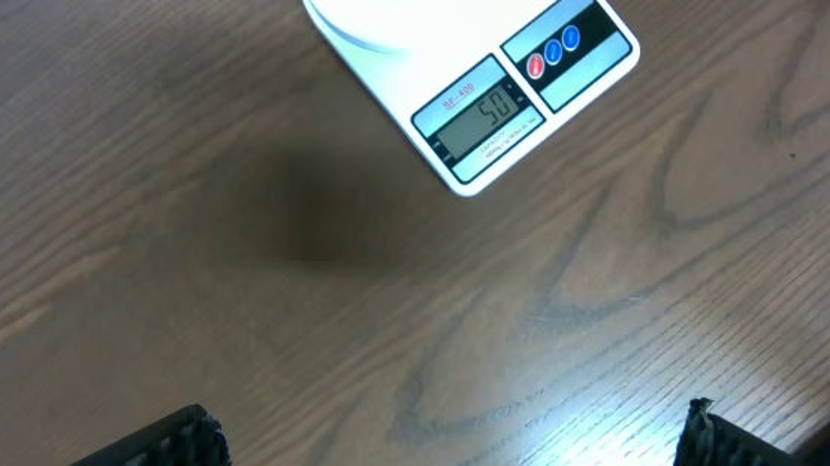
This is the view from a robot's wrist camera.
Across and up/down, how far is the small display at (485, 115) from where the TCP is pointing in mm?
21 millimeters right and 25 millimeters up
In gripper-forward terms, how far away is the small display at (485, 115) from the tips in mm?
245 millimeters
